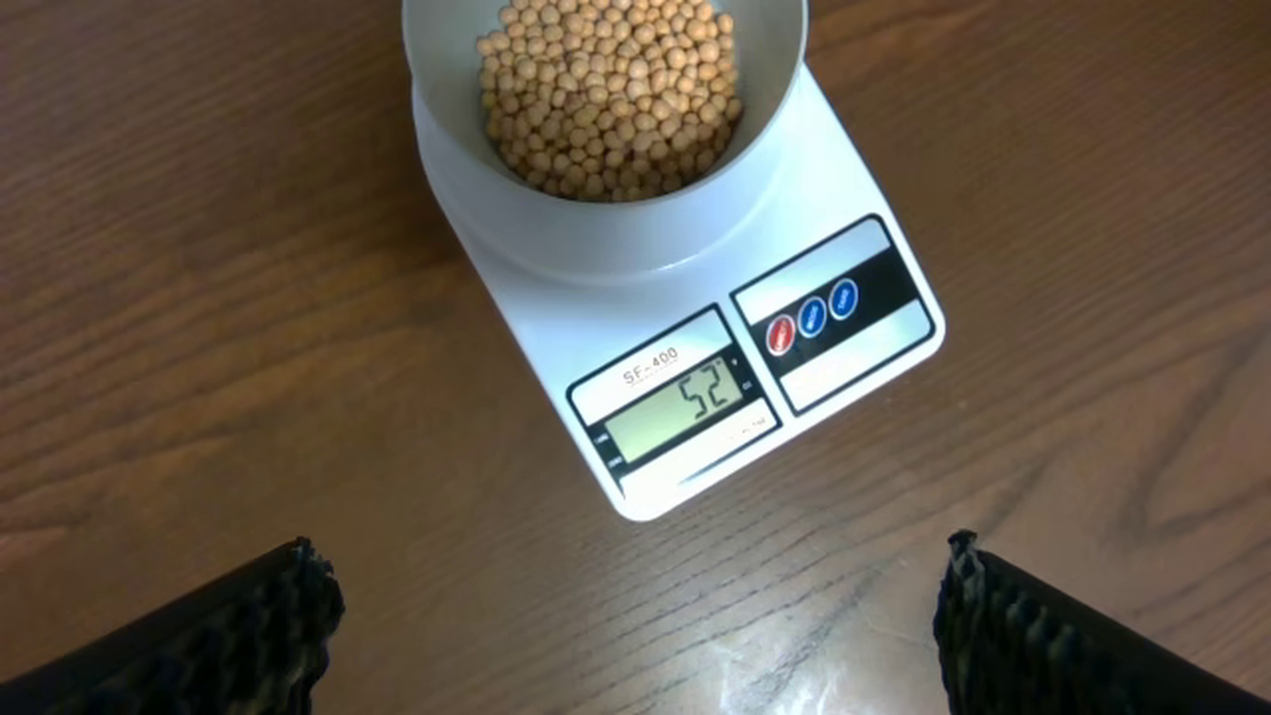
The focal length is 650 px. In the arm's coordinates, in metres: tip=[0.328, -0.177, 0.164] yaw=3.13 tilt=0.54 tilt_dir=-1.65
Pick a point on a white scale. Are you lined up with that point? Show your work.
White scale: pixel (700, 358)
Going straight down, the gripper lands at: (619, 481)
Gap right in the picture ≈ 0.030 m
Gap up in the picture ≈ 0.047 m
Picture right, in the arm's axes = (cos(yaw), sin(yaw)) = (cos(3.13), sin(3.13)) = (-1.000, 0.012)
Picture up, in the arm's axes = (-sin(yaw), cos(yaw)) = (-0.012, -1.000)
Move = gap right · picture right + gap up · picture up = 0.030 · (-1.000, 0.012) + 0.047 · (-0.012, -1.000) = (-0.031, -0.047) m
New position = tip + move = (0.328, -0.177) + (-0.031, -0.047) = (0.297, -0.224) m
Distance to move = √((-0.031)² + (-0.047)²) = 0.056 m
Lined up (within 0.02 m)? 0.056 ≥ 0.02, so no
